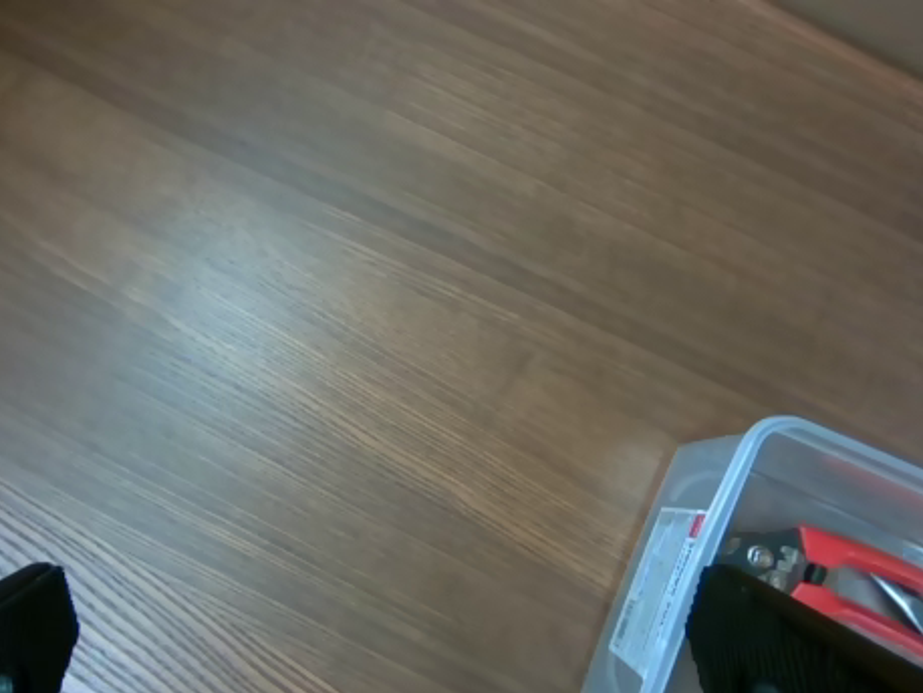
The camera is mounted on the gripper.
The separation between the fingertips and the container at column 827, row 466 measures 0.287 m.
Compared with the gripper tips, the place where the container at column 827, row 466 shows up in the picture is higher.
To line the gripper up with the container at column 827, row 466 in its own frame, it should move 0.202 m to the right and 0.101 m down.
